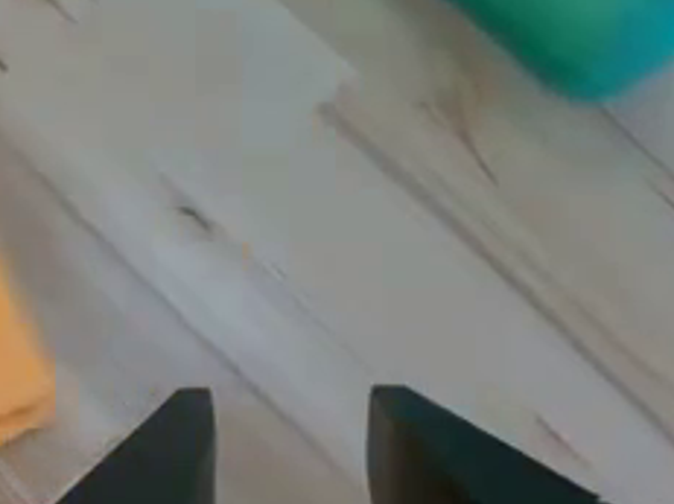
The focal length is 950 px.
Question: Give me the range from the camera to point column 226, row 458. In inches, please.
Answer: 9.8

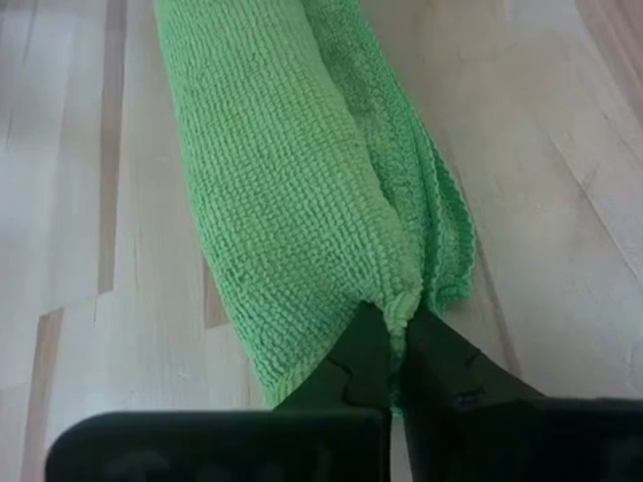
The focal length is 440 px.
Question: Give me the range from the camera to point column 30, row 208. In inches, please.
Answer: 7.1

